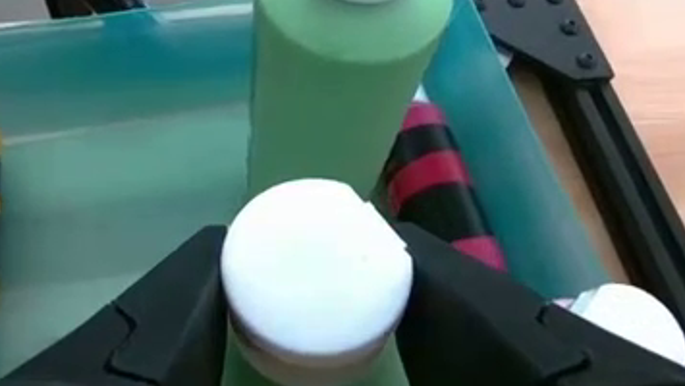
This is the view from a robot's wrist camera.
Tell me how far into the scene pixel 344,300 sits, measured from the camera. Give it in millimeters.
88 millimeters
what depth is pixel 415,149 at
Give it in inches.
10.2 inches
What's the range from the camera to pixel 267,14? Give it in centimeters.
15.4 centimeters
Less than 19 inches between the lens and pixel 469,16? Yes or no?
yes
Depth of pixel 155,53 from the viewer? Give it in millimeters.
269 millimeters
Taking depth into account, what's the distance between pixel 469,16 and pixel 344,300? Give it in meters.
0.200 meters
